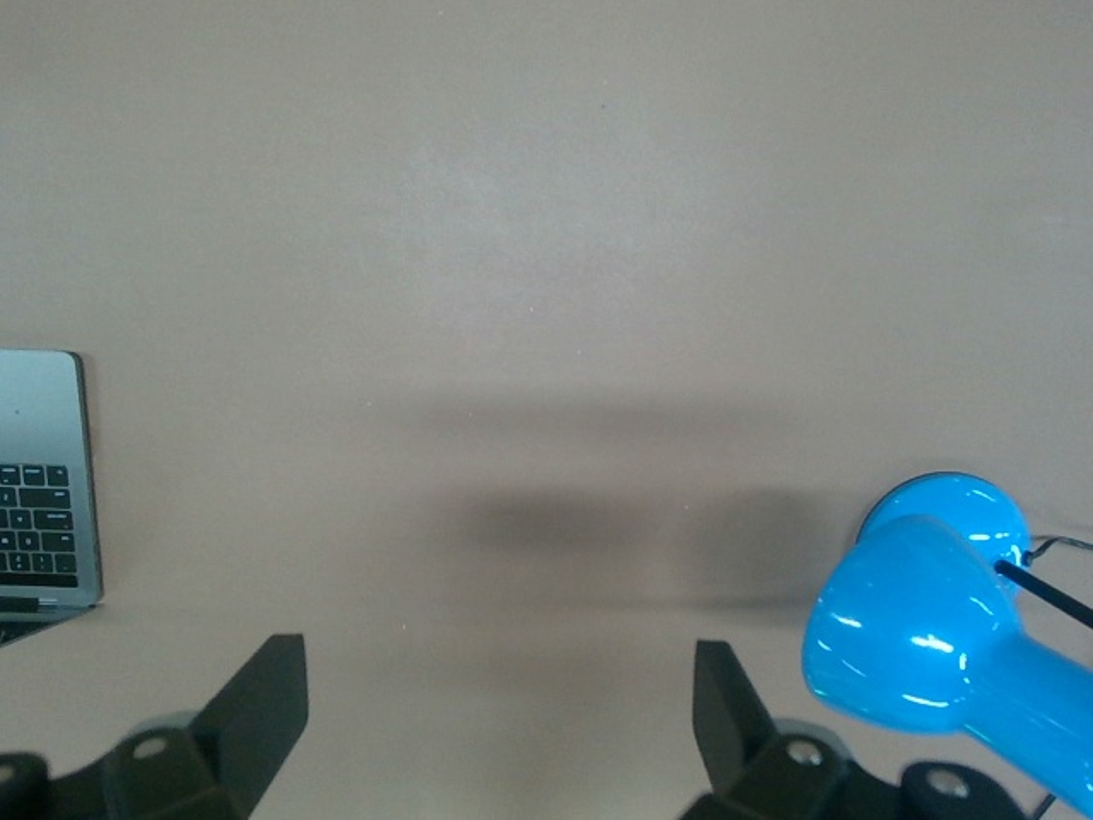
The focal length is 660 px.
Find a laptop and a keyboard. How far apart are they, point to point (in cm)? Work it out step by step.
Laptop: at (52, 568), depth ≈ 54.1 cm
Keyboard: at (36, 499), depth ≈ 53.1 cm
Difference in the image plane ≈ 5.8 cm
Depth difference = 54.1 - 53.1 = 1.0 cm
Total distance = sqrt(difference in the image plane^2 + depth difference^2) = sqrt(5.8^2 + 1.0^2) = 5.9 cm
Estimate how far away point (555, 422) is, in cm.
52.8
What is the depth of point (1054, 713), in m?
0.27
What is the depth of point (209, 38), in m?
0.48
